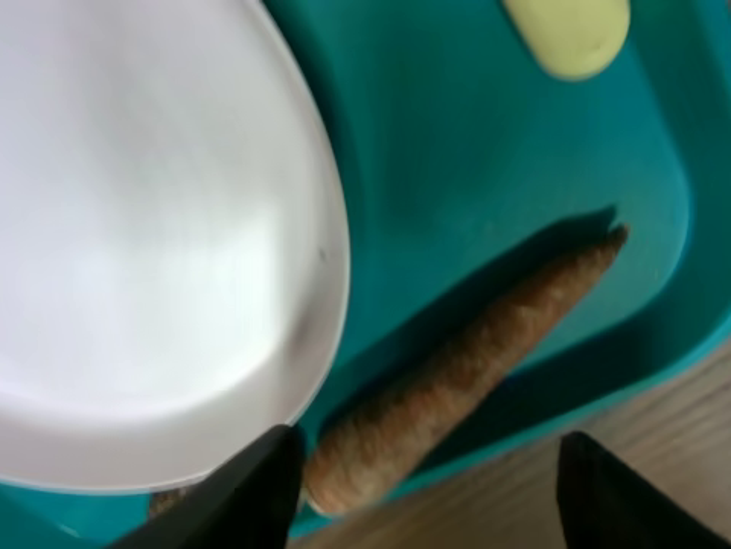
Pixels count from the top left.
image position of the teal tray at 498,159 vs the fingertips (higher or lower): higher
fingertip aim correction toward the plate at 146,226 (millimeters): left: 79, then up: 24
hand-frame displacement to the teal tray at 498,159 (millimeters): right: 18, then up: 43, then forward: 58
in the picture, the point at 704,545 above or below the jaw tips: below
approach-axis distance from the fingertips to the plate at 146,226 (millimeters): 59
